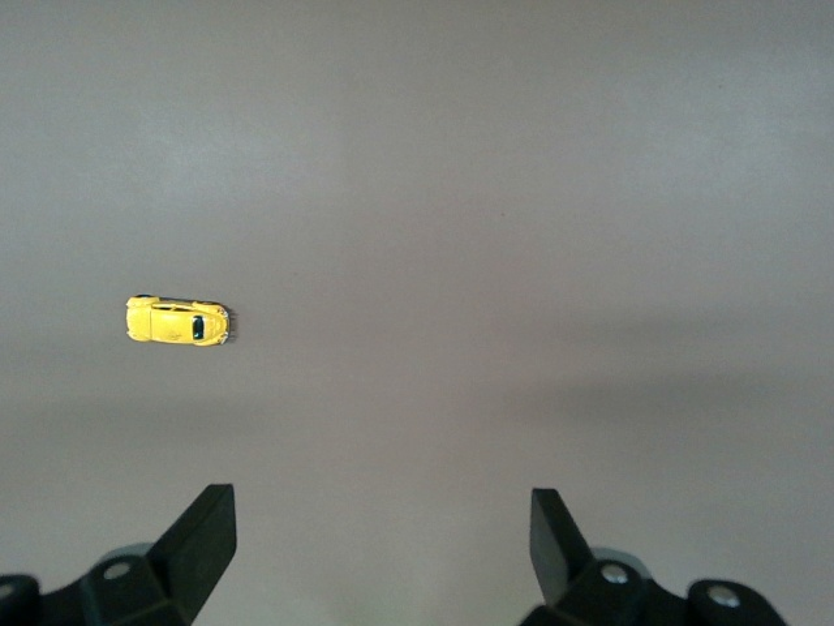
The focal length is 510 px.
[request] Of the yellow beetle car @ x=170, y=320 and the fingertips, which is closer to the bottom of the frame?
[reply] The fingertips
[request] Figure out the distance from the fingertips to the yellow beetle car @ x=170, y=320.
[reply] Approximately 0.435 metres
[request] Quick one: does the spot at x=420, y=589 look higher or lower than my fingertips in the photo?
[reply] Lower
